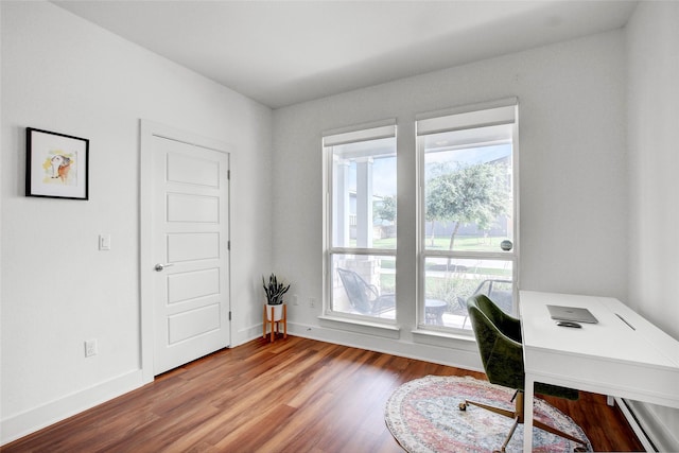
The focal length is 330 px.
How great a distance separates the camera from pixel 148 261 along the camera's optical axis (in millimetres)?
2750

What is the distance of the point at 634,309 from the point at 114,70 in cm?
419

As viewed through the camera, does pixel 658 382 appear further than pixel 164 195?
No

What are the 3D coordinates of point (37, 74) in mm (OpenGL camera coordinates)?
(-1936, 973, -2117)

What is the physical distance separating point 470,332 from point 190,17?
134 inches

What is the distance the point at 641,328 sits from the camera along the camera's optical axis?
1.74m

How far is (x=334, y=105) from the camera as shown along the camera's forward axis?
3705 millimetres

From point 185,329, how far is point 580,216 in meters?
3.52

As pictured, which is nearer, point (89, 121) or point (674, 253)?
point (674, 253)

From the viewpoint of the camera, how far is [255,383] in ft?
8.80

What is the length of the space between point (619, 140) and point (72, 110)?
13.0 feet

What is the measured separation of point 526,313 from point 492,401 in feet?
2.60

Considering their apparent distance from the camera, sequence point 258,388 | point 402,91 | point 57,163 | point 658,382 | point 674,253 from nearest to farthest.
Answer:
point 658,382, point 674,253, point 57,163, point 258,388, point 402,91

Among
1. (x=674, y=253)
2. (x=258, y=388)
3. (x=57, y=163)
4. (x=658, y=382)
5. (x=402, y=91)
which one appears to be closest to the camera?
(x=658, y=382)

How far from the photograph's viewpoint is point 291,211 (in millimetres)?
3994

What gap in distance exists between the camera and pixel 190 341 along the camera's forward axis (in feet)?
10.2

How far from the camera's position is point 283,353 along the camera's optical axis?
3326 millimetres

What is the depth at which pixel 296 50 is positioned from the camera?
2.77 meters

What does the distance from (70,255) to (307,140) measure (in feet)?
8.19

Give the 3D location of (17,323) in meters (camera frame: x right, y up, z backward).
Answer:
(-1.97, -0.59, -2.02)

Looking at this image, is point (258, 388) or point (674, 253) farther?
point (258, 388)

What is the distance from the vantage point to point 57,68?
87.0 inches

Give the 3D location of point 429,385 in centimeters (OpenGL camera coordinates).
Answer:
(71, -126, -261)
